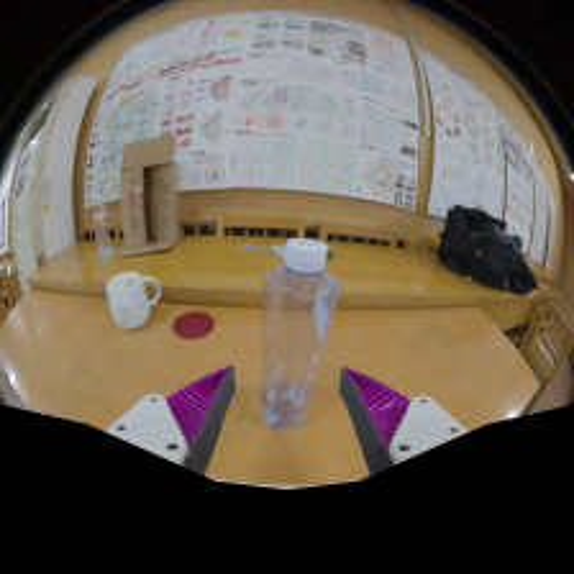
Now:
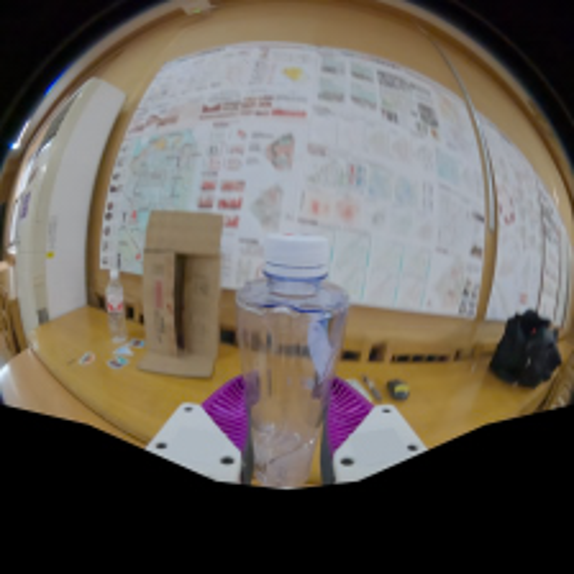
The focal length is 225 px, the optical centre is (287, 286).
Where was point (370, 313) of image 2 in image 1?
[302, 198]
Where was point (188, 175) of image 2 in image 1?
[151, 118]
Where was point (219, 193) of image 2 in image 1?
[175, 125]
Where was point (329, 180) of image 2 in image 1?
[258, 101]
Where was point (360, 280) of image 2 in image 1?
[289, 171]
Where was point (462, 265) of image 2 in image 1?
[392, 160]
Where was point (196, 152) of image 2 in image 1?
[156, 101]
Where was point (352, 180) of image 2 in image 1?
[278, 99]
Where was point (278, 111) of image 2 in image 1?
[219, 61]
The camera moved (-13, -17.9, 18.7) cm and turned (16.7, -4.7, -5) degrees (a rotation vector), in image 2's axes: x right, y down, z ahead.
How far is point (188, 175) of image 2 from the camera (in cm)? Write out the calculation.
In image 1: (151, 118)
Lens distortion: too large to triangulate
Depth by eye ≈ 67.0 cm
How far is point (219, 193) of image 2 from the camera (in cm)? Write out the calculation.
In image 1: (175, 125)
Lens distortion: too large to triangulate
Depth by eye ≈ 67.7 cm
